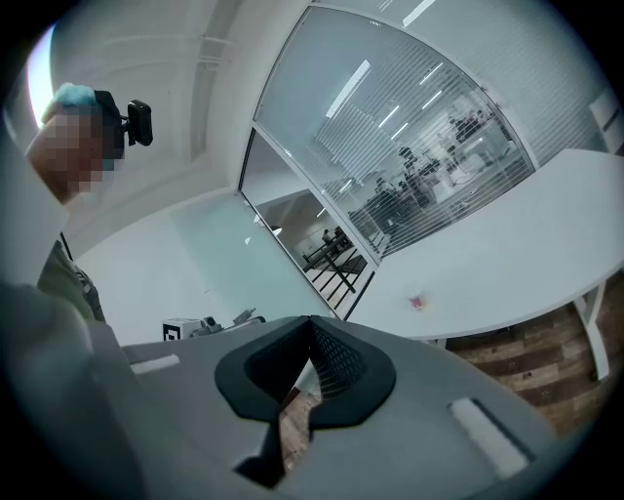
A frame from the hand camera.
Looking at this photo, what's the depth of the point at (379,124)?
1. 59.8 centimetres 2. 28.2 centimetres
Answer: 1
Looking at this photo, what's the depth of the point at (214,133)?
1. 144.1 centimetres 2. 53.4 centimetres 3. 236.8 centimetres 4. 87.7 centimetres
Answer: 1
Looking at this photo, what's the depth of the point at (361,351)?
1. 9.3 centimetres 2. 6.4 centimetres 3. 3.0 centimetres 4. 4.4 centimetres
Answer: 2
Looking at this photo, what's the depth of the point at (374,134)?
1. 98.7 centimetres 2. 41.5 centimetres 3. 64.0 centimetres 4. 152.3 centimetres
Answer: 3
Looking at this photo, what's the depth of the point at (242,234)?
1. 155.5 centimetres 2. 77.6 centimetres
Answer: 1
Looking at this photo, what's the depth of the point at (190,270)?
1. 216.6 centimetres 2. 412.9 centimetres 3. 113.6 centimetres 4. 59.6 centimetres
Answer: 3
